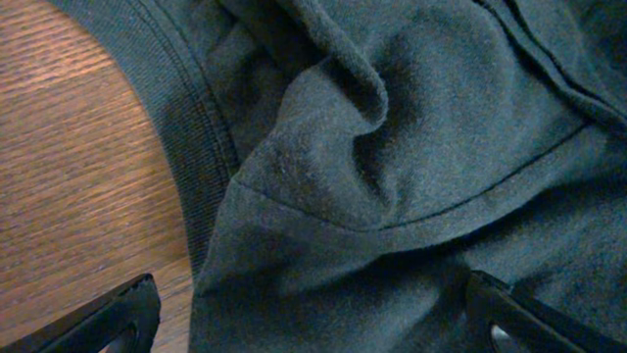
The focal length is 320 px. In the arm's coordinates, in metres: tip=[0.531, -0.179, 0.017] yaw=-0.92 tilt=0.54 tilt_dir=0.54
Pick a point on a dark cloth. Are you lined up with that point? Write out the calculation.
Dark cloth: at (404, 126)
Spot straight below the gripper: (309, 284)
Gap right in the image ≈ 0.028 m
Gap up in the image ≈ 0.050 m
Image right, in the arm's axes = (cos(yaw), sin(yaw)) = (cos(-0.92), sin(-0.92)) = (0.606, -0.796)
Image up, in the arm's axes = (-sin(yaw), cos(yaw)) = (0.796, 0.606)
Move = gap right × image right + gap up × image up = 0.028 × (0.606, -0.796) + 0.050 × (0.796, 0.606) = (0.057, 0.008) m
Goal = tip + move = (0.531, -0.179) + (0.057, 0.008) = (0.588, -0.171) m
Length of the move = √(0.057² + 0.008²) = 0.058 m
Lined up (within 0.02 m)? 0.058 ≥ 0.02, so no
